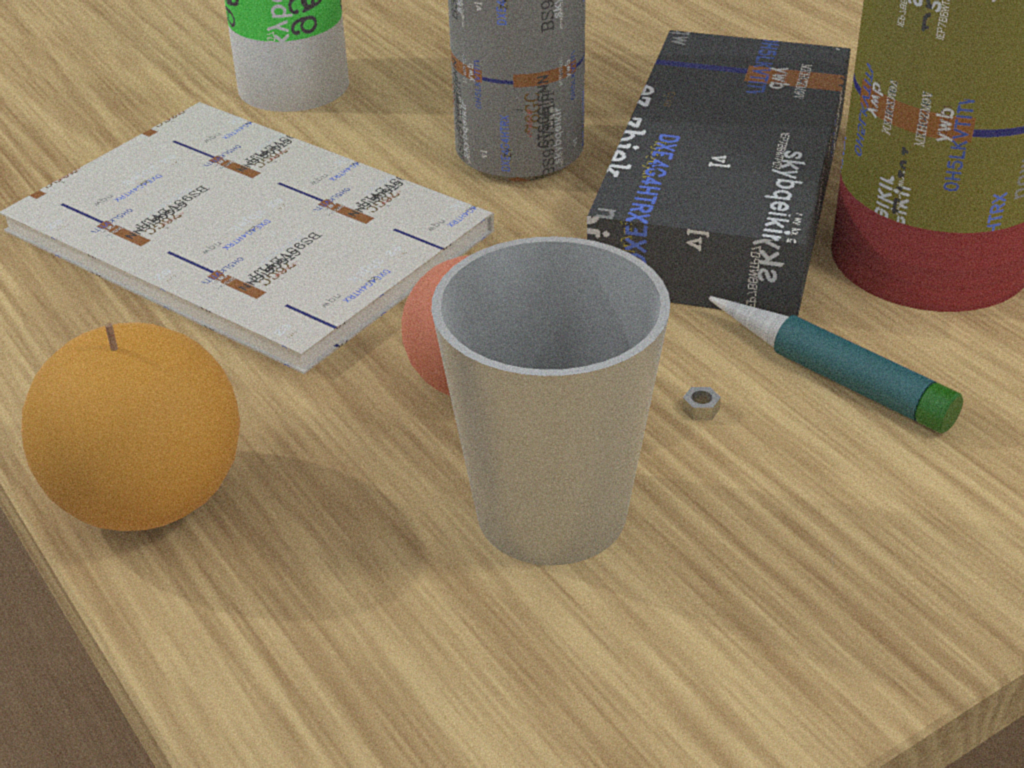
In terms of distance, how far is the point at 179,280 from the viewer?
2.133ft

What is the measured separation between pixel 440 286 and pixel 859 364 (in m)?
0.18

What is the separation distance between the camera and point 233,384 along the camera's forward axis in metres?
0.61

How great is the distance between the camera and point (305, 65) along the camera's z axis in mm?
775

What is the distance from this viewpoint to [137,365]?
1.669ft

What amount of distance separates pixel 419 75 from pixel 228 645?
1.348ft

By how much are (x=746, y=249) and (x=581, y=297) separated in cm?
12.2

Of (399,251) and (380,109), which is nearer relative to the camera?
(399,251)

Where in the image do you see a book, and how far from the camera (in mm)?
[250,232], 679 mm

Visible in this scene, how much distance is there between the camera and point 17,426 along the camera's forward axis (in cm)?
59.2

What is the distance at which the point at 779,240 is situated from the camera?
613mm

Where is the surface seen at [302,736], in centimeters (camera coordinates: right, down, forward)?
(-6.6, 11.1, 47.0)

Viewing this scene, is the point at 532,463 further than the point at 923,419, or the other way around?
the point at 923,419

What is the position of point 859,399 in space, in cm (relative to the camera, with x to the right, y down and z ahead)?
(13.8, 0.6, 59.4)

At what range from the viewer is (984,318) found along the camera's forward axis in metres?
0.63

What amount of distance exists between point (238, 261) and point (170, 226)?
1.82 inches

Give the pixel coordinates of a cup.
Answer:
[556, 421]

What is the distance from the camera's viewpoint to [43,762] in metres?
1.36
